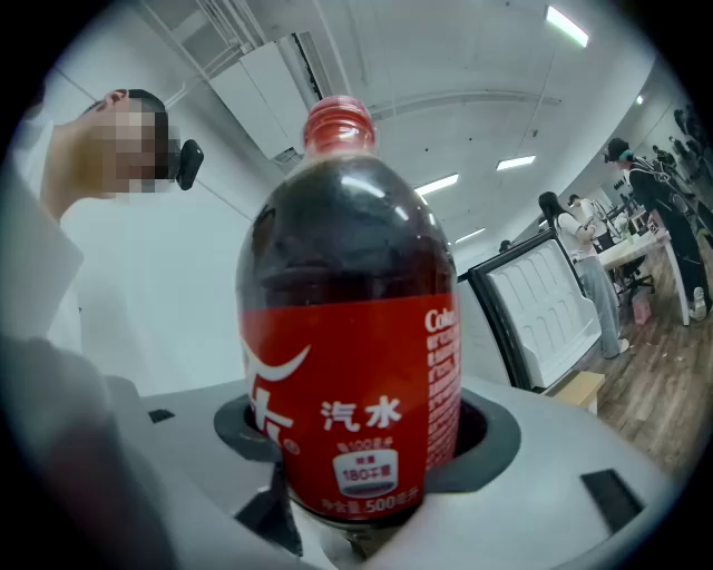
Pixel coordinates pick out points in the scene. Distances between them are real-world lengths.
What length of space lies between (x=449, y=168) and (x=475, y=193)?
1.643m

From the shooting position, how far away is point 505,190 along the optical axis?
3.604 m

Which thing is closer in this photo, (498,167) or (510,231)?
(498,167)

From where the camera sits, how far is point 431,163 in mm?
2749

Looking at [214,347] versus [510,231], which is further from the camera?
[510,231]

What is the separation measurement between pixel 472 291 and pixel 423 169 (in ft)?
11.404

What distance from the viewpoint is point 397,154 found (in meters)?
2.411

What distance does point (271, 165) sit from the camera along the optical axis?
5.215 feet

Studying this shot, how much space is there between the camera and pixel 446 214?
462.1 centimetres

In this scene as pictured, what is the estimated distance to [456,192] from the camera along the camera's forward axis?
3.712 meters

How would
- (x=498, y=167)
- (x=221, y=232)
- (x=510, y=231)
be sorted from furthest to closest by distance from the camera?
(x=510, y=231)
(x=498, y=167)
(x=221, y=232)

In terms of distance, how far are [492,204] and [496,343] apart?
5.965 m

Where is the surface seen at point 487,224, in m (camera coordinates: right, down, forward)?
(4.360, -2.031, 4.704)

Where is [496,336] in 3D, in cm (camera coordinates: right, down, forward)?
(41.2, 15.7, 40.9)

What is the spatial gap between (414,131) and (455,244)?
4285 millimetres

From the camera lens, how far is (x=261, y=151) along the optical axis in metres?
1.405

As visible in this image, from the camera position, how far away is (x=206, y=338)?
451 mm
